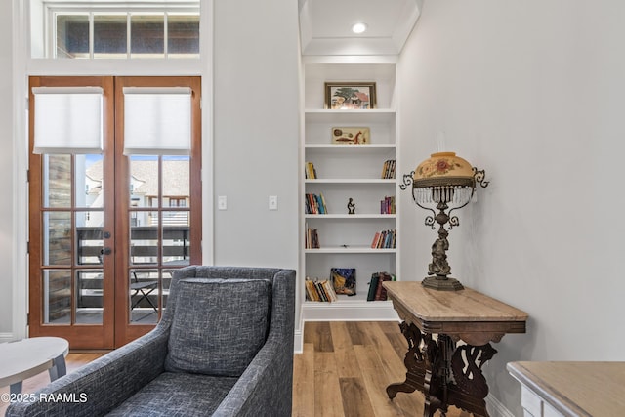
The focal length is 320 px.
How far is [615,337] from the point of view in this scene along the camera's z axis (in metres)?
1.01

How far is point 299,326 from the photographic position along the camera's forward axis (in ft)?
9.28

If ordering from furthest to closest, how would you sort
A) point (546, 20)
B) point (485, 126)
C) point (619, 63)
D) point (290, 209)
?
point (290, 209), point (485, 126), point (546, 20), point (619, 63)

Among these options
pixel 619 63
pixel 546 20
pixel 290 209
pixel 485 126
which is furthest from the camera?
pixel 290 209

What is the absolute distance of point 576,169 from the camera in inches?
45.5

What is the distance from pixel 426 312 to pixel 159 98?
263 cm

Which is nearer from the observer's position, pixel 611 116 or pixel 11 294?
pixel 611 116

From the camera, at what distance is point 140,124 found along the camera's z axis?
272cm

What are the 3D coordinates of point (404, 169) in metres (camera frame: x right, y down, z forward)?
(0.95, -0.40, 3.31)

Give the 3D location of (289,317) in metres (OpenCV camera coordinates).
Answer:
(-0.11, 0.50, 1.48)

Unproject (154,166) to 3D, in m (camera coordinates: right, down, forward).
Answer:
(-1.36, -0.36, 2.77)

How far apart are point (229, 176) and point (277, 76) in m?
0.92

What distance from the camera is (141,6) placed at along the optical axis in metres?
2.85

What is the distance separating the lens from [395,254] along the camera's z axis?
11.5ft

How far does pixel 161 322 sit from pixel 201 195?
4.50 feet

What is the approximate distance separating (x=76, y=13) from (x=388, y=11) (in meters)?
2.80

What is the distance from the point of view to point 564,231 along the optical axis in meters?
1.21

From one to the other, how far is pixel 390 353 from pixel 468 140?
1.76 meters

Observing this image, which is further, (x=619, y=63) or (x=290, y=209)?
(x=290, y=209)

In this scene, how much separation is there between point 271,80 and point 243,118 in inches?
15.7

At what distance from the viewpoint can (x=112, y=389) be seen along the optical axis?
3.85ft

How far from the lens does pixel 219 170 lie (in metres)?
2.68

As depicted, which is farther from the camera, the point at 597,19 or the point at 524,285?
the point at 524,285
